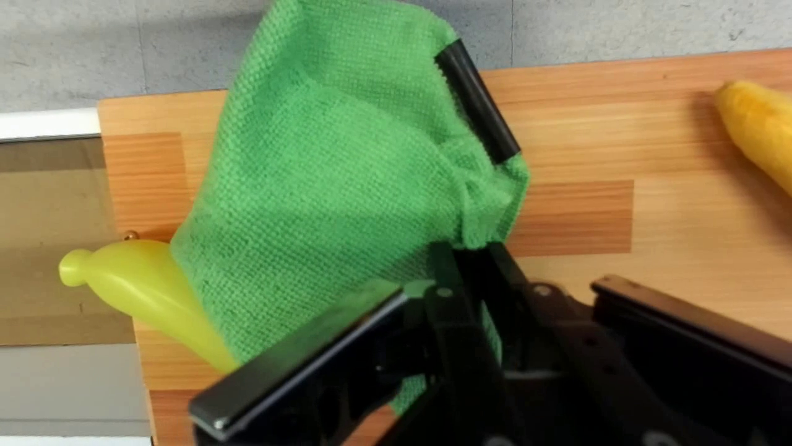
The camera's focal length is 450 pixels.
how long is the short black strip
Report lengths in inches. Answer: 1.8
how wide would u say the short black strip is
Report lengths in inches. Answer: 0.5
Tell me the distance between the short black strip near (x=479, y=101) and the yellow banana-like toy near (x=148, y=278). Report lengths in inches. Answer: 5.9
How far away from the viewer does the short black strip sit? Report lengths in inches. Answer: 6.6
